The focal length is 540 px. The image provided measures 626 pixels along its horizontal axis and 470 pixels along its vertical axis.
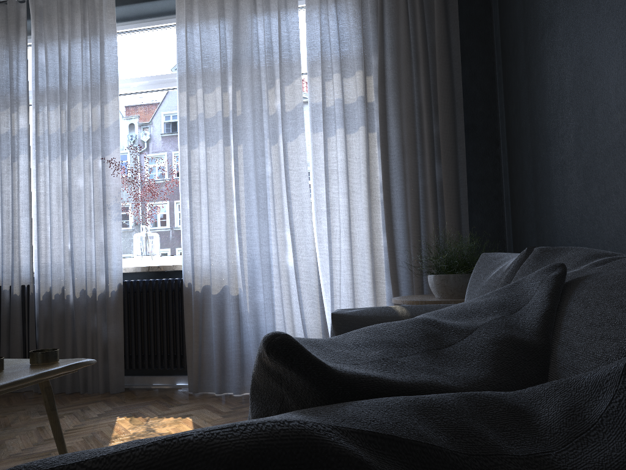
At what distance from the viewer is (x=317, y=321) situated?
3306 millimetres

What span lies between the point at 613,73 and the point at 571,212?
59cm

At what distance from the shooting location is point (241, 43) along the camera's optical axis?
3529 mm

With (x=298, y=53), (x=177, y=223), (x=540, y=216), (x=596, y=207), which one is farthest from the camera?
(x=177, y=223)

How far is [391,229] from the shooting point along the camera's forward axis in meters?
3.25

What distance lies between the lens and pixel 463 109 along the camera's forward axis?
341 cm

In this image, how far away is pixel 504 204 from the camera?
11.0ft

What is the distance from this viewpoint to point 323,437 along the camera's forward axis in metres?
0.32

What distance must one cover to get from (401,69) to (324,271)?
132 centimetres

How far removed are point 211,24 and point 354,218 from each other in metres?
1.61

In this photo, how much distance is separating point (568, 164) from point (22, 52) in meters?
3.75

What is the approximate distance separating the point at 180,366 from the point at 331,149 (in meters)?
1.71

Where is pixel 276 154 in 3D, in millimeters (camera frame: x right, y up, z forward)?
(-228, 557, 3392)

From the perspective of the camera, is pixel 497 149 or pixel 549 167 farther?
pixel 497 149

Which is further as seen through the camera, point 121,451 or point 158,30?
point 158,30

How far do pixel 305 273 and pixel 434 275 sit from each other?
1063mm

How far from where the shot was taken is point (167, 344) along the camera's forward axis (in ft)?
11.9

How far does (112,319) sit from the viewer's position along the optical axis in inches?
142

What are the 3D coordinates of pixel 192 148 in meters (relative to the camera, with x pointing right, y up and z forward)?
(-0.78, 0.62, 3.52)

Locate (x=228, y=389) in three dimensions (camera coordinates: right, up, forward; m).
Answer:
(-0.53, -0.93, 3.45)

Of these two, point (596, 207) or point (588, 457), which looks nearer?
point (588, 457)

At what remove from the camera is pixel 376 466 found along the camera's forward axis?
0.32 meters

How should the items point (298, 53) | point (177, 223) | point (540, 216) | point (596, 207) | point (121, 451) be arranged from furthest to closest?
point (177, 223) > point (298, 53) > point (540, 216) > point (596, 207) > point (121, 451)
